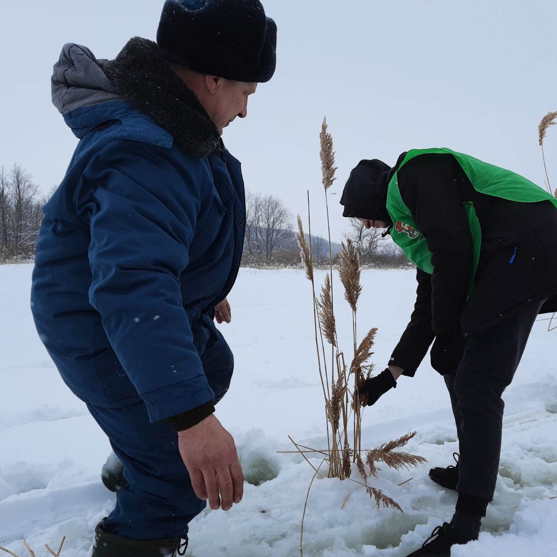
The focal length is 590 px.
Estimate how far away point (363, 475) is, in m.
2.410
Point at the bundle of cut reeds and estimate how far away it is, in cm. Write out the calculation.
Pixel: (335, 358)
Edge pixels: (324, 119), (378, 504)
Size in pixels = sqrt((378 - 324)^2 + (504 - 119)^2) = 389 px
True size: about 160.1 cm
Depth = focal length * true size / size in pixels = 590 * 160.1 / 389 = 242.8 cm
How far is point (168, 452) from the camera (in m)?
1.662
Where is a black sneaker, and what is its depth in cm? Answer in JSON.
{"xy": [433, 553], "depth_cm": 191.9}
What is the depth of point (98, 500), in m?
2.383
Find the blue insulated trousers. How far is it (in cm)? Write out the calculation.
Pixel: (156, 461)
Edge pixels: (131, 538), (214, 329)
Size in pixels = sqrt((214 - 131)^2 + (538 - 329)^2) = 225 px
True size: about 64.5 cm
Depth = focal length * true size / size in pixels = 590 * 64.5 / 225 = 169.1 cm
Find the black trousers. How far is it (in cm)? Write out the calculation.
Pixel: (485, 404)
Edge pixels: (465, 513), (503, 322)
Size in pixels = sqrt((503 - 465)^2 + (513 - 322)^2) = 195 px
True size: about 66.1 cm
Depth = focal length * true size / size in pixels = 590 * 66.1 / 195 = 200.0 cm
